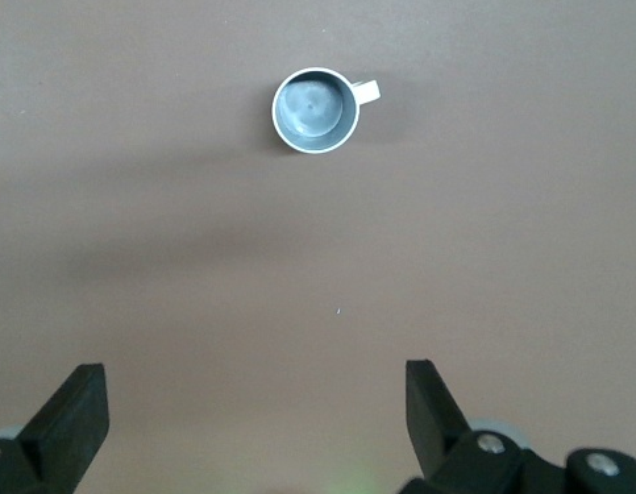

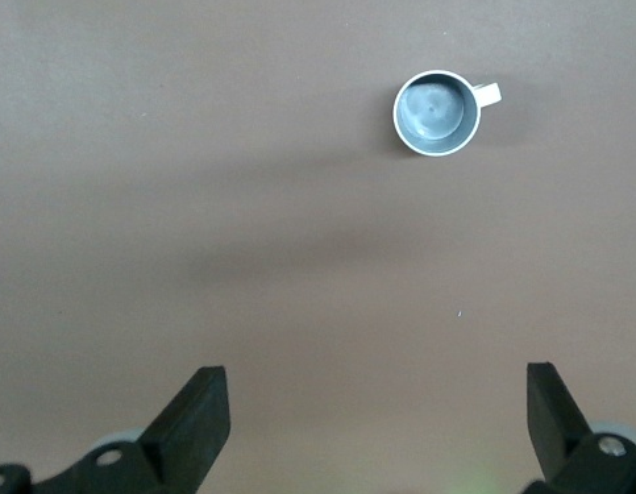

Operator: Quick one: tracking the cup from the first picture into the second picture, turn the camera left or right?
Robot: Right.
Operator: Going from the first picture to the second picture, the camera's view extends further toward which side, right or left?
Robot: Left.
